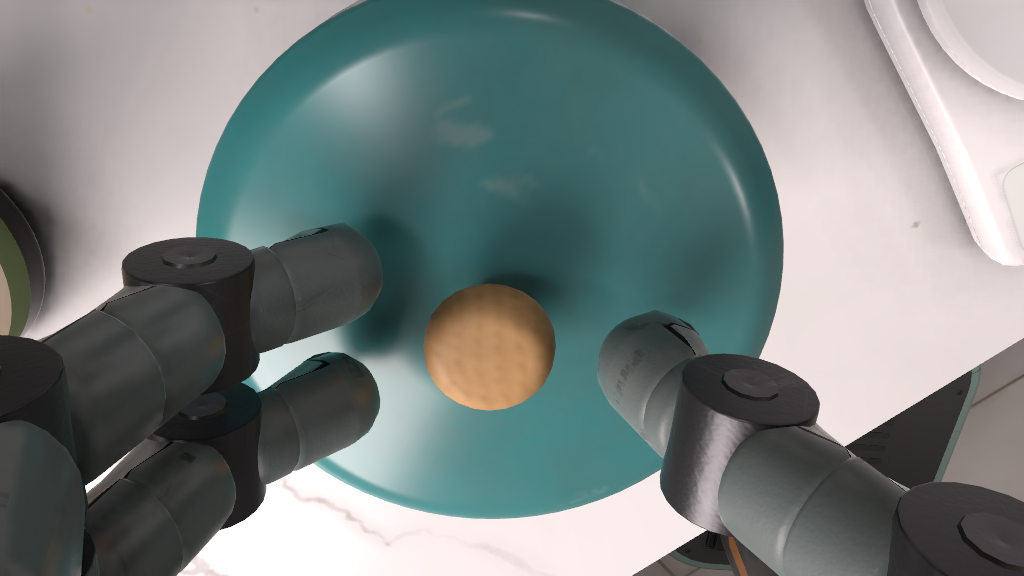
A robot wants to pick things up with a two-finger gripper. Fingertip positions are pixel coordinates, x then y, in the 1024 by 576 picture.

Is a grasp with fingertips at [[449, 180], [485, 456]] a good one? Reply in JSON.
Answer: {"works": true}

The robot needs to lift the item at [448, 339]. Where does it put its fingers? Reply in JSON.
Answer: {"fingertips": [[489, 152], [494, 473]]}

